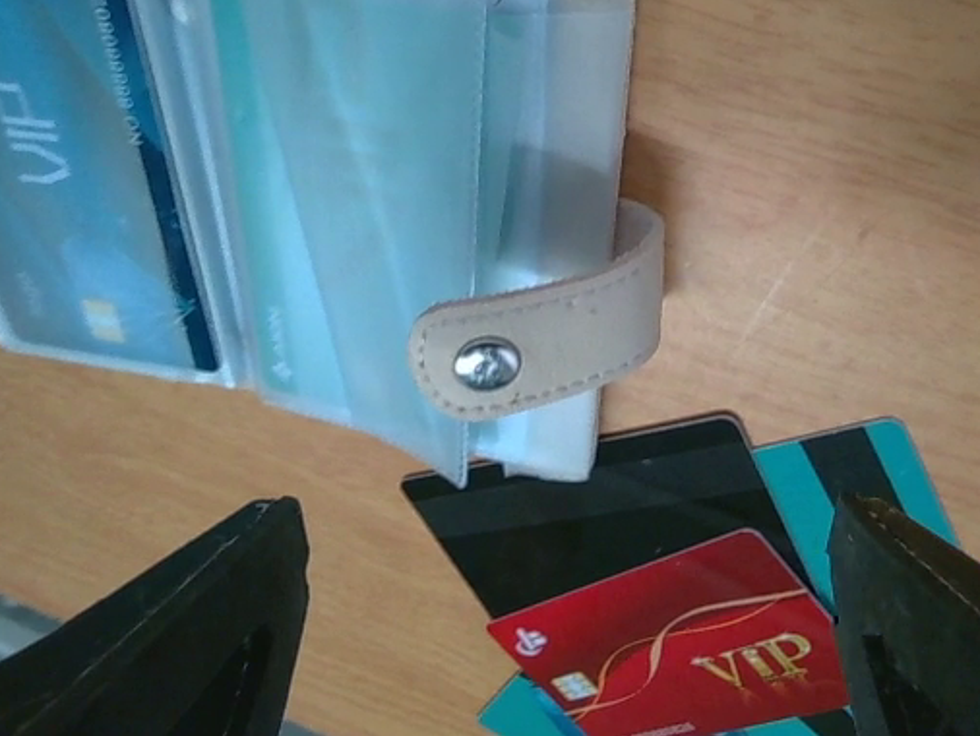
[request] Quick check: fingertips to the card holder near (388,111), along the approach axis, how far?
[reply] ~5.0 centimetres
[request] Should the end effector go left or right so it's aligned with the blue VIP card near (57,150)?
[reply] Left
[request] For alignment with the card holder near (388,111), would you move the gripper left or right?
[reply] Left
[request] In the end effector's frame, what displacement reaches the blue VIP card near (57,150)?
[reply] Left by 9.9 centimetres, up by 2.9 centimetres, forward by 7.0 centimetres
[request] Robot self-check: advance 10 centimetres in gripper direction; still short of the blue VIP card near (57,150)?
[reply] No
